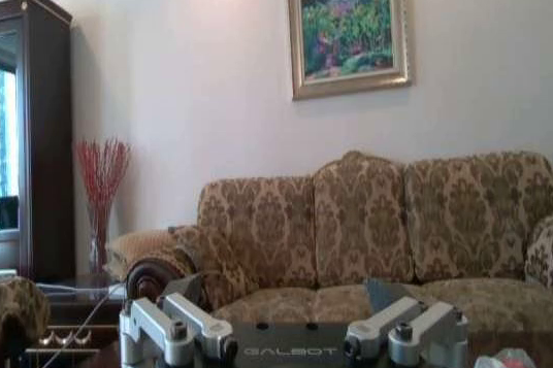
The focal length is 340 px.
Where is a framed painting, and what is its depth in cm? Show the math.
Pixel: (347, 14)
Edges: (290, 33), (406, 26)
Size in the image = √((406 − 290)² + (33 − 26)²) = 116 px
Actual size ≈ 77.0 cm
Distance = focal length × actual size ÷ size in the image = 340 × 77.0 ÷ 116 = 225.7 cm
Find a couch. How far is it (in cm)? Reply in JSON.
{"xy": [468, 231], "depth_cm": 174.6}
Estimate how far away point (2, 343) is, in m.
1.060
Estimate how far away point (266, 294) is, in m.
1.736
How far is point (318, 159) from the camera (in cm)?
229.4
